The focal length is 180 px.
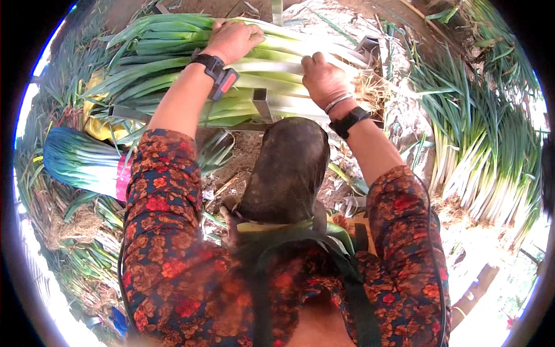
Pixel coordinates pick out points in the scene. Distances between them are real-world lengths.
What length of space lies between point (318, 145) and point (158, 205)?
0.785ft

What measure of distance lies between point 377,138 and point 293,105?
311mm

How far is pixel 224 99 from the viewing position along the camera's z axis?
35.8 cm

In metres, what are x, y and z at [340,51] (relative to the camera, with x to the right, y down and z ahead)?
(0.154, -0.350, 0.382)

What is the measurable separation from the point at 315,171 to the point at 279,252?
0.145m

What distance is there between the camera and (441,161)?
2.182 feet

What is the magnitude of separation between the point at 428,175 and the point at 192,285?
3.479 ft

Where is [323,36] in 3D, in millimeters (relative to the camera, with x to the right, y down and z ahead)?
(188, -684, 644)

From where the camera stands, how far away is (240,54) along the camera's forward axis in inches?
10.06

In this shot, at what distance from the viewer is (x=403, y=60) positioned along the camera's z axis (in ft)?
2.093

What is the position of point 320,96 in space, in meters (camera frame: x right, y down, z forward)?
(0.065, -0.148, 0.294)

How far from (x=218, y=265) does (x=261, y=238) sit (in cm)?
13.4

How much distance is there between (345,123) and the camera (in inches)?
11.03

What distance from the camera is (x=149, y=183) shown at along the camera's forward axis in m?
0.156

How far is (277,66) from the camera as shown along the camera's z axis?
0.304m

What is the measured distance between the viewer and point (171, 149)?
0.626 ft

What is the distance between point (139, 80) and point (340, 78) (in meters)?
0.479

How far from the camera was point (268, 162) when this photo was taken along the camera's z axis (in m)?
0.295
